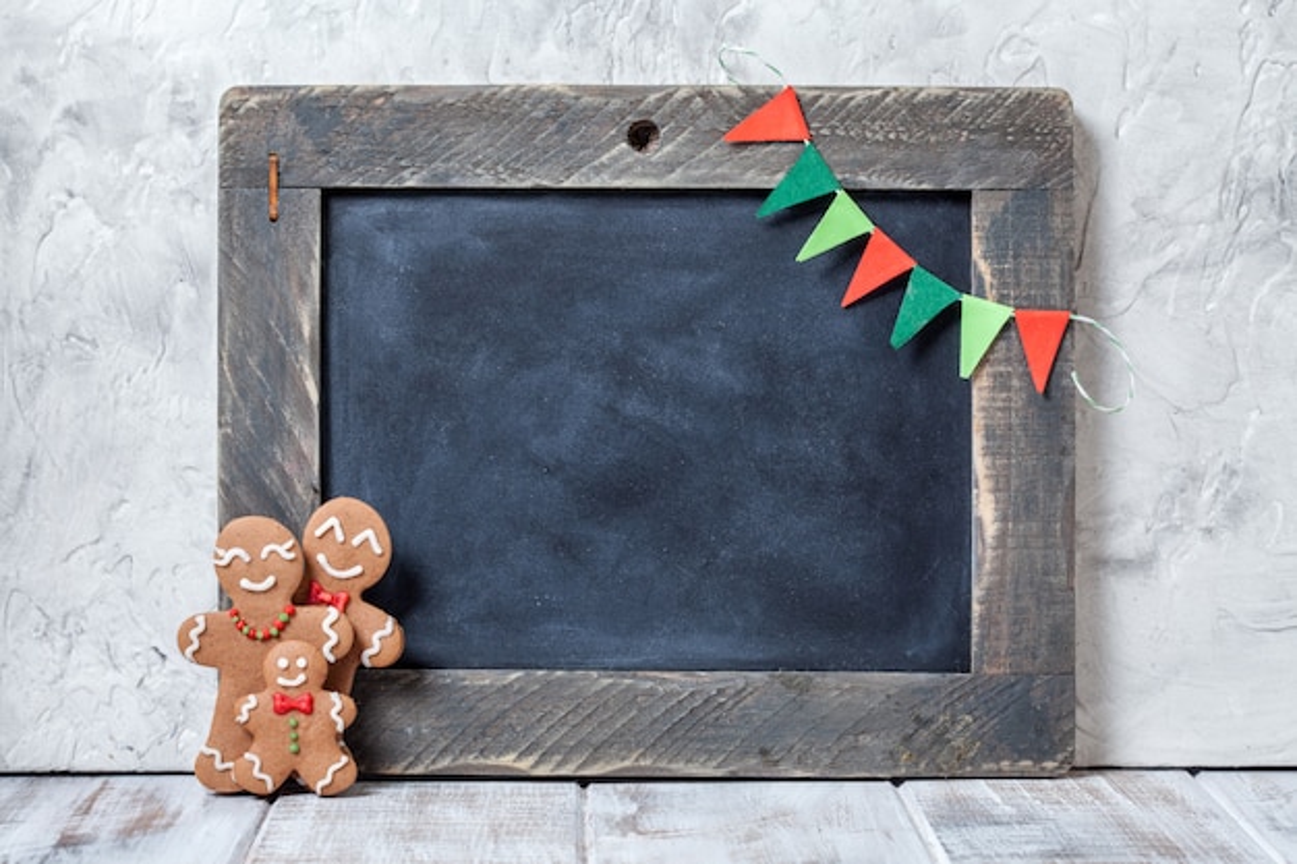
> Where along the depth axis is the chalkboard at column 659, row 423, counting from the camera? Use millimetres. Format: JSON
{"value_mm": 989}
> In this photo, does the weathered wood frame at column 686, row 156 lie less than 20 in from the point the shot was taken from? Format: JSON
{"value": false}
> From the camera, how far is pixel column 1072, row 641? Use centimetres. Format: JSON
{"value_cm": 98.6}
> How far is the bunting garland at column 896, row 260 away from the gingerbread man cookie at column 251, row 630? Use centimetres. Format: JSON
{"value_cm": 30.7}
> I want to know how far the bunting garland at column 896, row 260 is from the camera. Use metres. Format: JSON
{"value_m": 0.982}
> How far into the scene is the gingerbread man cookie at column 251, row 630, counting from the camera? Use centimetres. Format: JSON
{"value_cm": 95.2}
